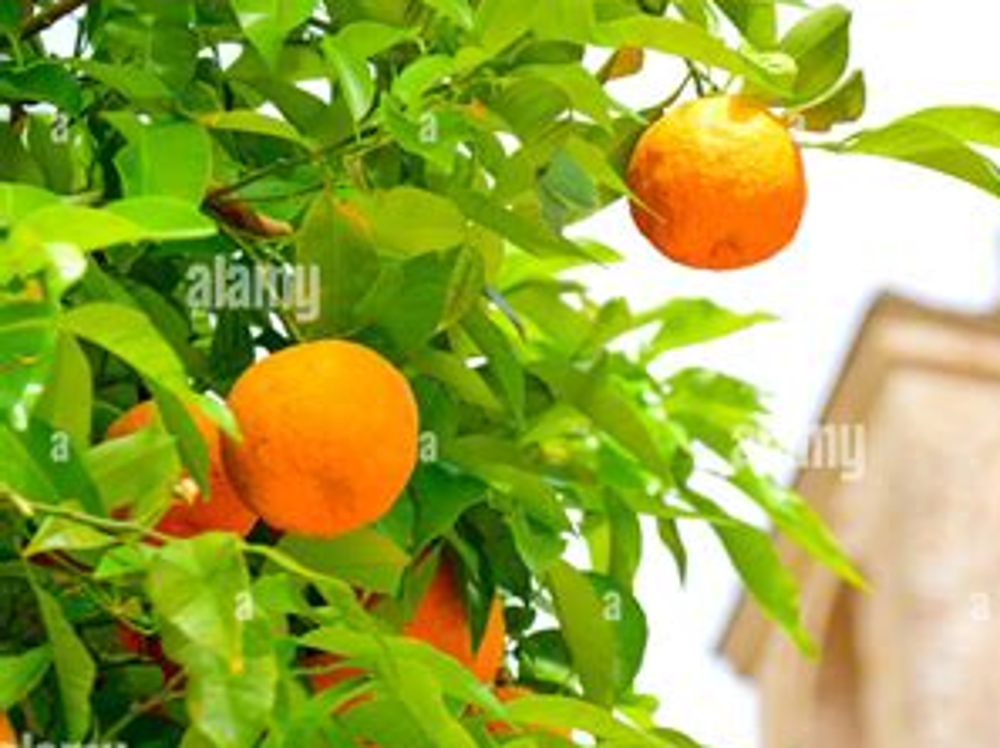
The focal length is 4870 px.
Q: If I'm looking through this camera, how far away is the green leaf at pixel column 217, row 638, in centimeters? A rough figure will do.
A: ~178cm
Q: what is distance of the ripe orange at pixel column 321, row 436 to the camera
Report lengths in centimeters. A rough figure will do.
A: ~186cm
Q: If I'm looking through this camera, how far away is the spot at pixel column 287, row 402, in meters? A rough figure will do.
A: ~1.87m
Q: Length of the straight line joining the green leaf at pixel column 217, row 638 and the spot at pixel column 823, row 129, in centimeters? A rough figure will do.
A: ~42cm
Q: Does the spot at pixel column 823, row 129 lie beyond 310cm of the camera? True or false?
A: False
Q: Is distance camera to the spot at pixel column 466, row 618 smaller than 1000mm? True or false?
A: False
